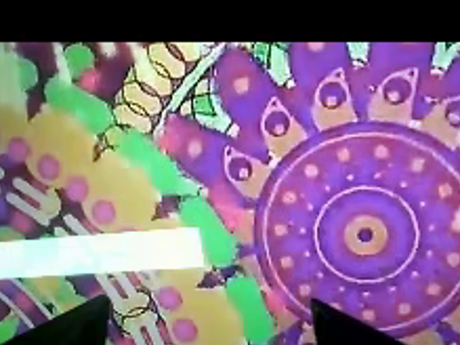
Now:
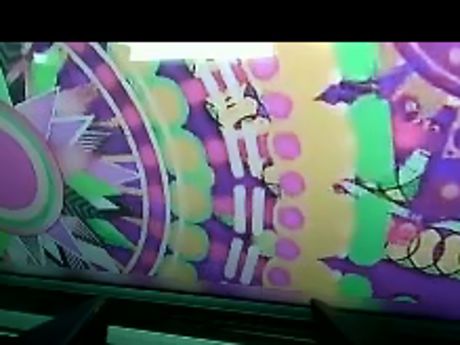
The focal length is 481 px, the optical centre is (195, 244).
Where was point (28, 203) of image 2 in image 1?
out of view
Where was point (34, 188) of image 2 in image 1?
out of view
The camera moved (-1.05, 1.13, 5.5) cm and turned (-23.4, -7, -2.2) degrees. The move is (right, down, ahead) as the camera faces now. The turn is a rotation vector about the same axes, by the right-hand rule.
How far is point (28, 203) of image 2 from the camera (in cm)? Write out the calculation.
In image 1: out of view, so can't triangulate
Depth ≈ 40.1 cm
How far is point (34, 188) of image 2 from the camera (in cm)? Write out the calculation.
In image 1: out of view, so can't triangulate
Depth ≈ 39.0 cm
